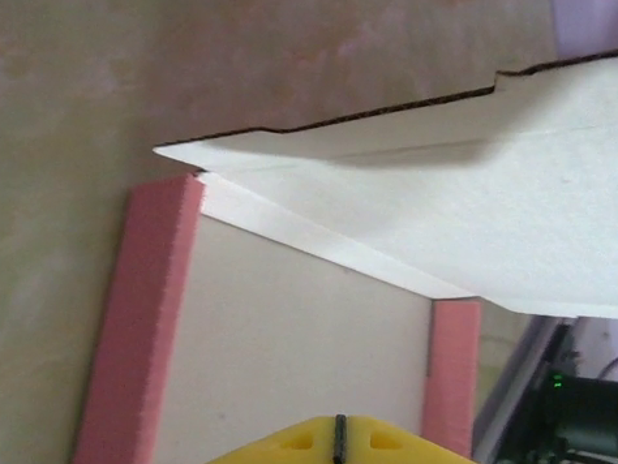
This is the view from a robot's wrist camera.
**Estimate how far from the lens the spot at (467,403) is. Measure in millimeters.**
About 267 millimeters from the camera.

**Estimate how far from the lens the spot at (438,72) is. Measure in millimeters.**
About 314 millimeters from the camera.

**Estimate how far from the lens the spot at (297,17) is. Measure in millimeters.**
About 214 millimeters from the camera.

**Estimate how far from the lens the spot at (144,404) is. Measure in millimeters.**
About 122 millimeters from the camera.

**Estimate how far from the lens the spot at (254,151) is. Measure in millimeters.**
About 119 millimeters from the camera.

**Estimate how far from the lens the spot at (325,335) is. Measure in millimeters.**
About 217 millimeters from the camera.

